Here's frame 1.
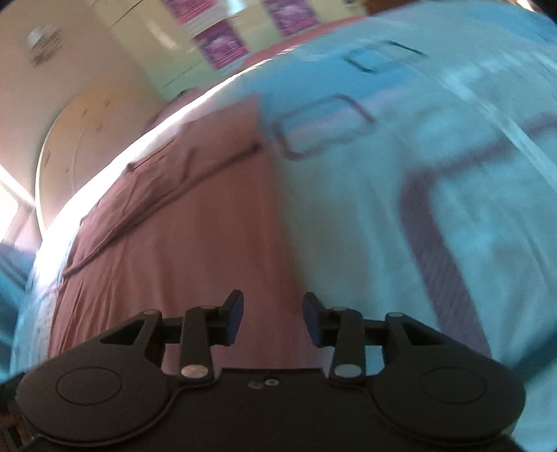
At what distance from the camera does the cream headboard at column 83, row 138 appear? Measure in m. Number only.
1.22

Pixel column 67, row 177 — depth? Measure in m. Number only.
1.06

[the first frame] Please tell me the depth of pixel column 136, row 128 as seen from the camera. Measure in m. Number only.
1.77

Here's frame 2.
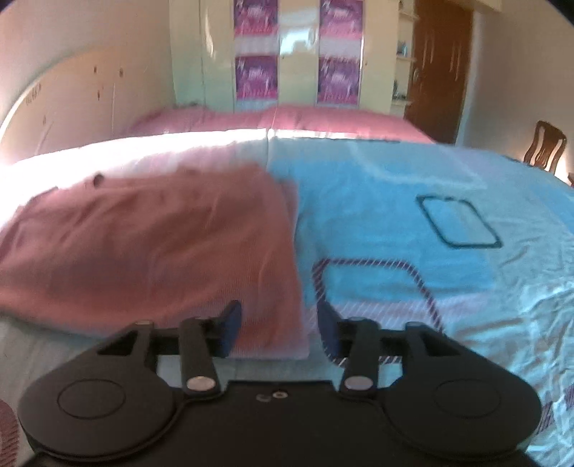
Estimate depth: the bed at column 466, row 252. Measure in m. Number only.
0.27

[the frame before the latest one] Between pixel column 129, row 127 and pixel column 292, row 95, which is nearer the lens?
pixel column 292, row 95

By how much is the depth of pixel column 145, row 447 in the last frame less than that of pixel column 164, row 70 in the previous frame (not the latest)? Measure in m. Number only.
2.12

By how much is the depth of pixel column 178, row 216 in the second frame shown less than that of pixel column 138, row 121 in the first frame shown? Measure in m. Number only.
1.50

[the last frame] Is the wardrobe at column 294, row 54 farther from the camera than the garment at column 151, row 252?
Yep

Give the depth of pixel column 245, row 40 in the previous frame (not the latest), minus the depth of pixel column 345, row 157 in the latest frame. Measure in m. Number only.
1.59

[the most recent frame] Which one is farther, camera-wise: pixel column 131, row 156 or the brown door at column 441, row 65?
brown door at column 441, row 65

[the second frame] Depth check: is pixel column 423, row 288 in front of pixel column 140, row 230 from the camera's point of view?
Yep

